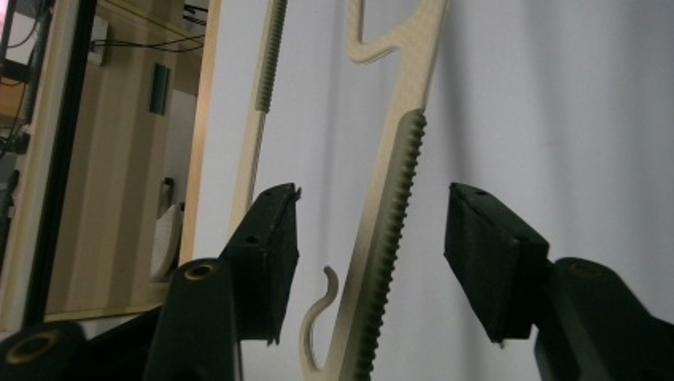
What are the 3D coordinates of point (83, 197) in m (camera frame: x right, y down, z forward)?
(-0.905, 0.026, 1.218)

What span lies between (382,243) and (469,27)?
0.200m

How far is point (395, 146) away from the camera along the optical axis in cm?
9.3

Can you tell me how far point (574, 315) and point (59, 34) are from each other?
1602mm

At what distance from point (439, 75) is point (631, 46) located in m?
0.103

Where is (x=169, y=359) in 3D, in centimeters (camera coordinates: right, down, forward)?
(-2.4, 2.4, 4.9)

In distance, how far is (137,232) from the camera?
1337mm

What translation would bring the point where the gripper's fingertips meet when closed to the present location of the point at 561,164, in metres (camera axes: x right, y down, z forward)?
(0.109, -0.021, 0.068)

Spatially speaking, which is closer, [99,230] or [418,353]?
[418,353]

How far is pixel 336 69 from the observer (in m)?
0.316

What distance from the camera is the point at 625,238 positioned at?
0.159m

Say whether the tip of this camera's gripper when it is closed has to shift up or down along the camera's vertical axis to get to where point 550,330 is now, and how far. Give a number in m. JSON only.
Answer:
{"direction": "down", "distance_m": 0.019}

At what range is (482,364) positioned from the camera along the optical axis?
19.5cm

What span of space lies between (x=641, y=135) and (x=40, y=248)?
1.166 metres

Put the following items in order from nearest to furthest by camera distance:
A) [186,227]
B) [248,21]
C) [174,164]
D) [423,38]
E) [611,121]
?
[423,38] → [611,121] → [248,21] → [186,227] → [174,164]

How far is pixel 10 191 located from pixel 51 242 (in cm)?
60.7

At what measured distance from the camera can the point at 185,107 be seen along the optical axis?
208.5 centimetres

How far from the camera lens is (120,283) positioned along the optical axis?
4.202ft

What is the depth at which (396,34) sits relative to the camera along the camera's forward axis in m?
0.100

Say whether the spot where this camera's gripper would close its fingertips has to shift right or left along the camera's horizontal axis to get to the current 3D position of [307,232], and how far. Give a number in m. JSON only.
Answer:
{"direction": "left", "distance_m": 0.037}

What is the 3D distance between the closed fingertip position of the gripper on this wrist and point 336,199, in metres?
0.182

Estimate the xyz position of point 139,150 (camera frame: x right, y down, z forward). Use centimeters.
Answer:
(-78.7, -16.0, 136.0)

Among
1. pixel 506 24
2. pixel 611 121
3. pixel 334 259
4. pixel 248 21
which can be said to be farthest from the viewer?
pixel 248 21

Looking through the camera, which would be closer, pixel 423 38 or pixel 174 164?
pixel 423 38

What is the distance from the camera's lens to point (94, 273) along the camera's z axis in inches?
48.32

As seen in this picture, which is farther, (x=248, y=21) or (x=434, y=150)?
(x=248, y=21)

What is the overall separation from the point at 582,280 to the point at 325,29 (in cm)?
32.7
